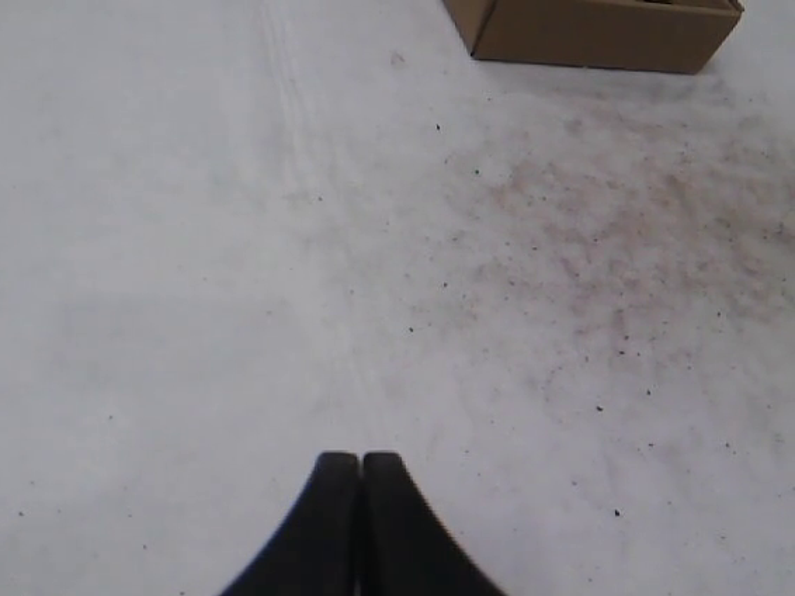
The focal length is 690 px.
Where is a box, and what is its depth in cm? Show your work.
Position in the image: (597, 35)
Edge pixels: (461, 37), (726, 37)
Size in the image = 726 − 461 = 265 px
Actual size ≈ 15.5 cm
Distance = focal length × actual size / size in the image = 690 × 15.5 / 265 = 40.4 cm
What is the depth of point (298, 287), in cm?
25.2
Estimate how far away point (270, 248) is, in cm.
26.1
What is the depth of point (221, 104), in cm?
30.7
